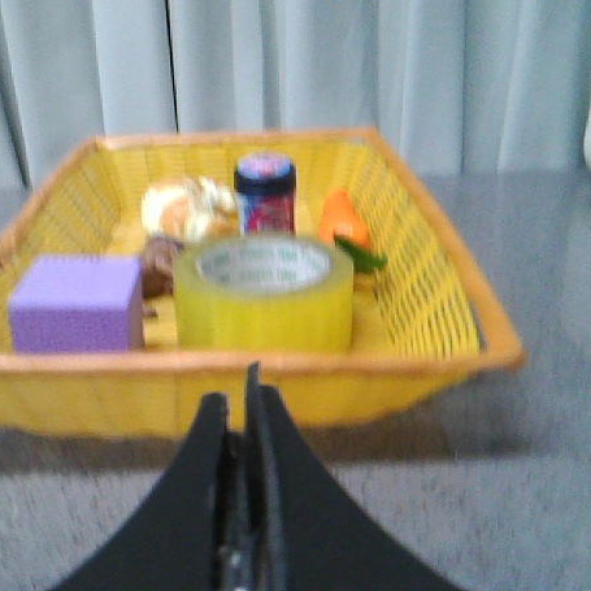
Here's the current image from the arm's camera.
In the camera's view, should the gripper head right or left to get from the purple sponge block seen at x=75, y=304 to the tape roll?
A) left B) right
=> B
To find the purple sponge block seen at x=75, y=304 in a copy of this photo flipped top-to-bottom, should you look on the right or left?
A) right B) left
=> B
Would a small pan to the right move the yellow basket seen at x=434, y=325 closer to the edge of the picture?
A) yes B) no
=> B
